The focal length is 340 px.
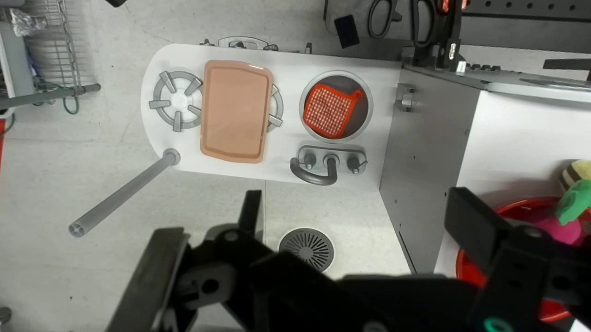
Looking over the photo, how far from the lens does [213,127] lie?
2.579 ft

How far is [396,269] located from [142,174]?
115.0 centimetres

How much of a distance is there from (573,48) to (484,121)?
0.690 feet

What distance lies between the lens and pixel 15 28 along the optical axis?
104.8 cm

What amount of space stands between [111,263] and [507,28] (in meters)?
1.707

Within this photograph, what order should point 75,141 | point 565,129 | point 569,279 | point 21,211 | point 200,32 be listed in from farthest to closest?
point 21,211
point 75,141
point 200,32
point 565,129
point 569,279

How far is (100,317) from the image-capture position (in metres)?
1.678

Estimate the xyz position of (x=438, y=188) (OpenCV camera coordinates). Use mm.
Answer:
(190, 31, 449)

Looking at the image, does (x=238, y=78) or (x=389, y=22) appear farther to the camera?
(x=238, y=78)

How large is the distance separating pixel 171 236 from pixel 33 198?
1741mm

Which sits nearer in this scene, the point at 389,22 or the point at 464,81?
the point at 464,81

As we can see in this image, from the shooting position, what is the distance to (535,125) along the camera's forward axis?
372 millimetres

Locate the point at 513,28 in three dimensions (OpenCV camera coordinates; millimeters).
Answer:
(289, -182, 448)

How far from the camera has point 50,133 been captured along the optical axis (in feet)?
4.448

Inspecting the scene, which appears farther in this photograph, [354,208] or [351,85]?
[354,208]

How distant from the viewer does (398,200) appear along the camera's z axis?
63.9 cm

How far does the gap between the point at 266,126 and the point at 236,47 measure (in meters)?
0.185

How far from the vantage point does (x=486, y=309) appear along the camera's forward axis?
7.3cm

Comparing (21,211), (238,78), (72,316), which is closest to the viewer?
(238,78)

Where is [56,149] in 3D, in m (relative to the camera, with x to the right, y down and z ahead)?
(-0.970, -0.067, 1.378)

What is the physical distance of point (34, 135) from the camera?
1362 mm

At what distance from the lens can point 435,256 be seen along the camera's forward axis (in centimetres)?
43.1
